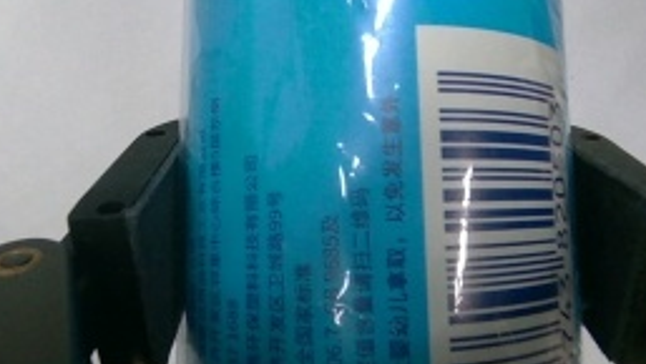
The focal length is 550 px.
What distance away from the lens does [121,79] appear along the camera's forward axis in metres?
0.22

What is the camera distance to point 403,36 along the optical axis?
0.07 metres

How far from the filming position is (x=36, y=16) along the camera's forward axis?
0.22 metres

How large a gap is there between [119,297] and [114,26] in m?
0.18

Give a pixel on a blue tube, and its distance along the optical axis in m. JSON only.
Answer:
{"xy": [370, 121], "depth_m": 0.072}

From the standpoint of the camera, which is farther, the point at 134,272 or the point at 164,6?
the point at 164,6

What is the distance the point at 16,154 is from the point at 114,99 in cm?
4.5

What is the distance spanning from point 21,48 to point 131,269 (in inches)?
7.44

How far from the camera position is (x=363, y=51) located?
0.07 metres

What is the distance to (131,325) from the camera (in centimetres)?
7.8

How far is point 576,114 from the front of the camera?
0.746ft

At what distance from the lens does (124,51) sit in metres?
0.22

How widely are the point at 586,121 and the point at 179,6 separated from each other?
0.18 m

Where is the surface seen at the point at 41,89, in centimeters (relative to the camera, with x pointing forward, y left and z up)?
(22.2, 11.4, 3.8)

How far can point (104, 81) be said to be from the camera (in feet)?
0.73

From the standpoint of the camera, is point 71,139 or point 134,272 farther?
point 71,139

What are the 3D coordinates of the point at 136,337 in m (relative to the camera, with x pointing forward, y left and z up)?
(0.079, 0.027, -0.022)
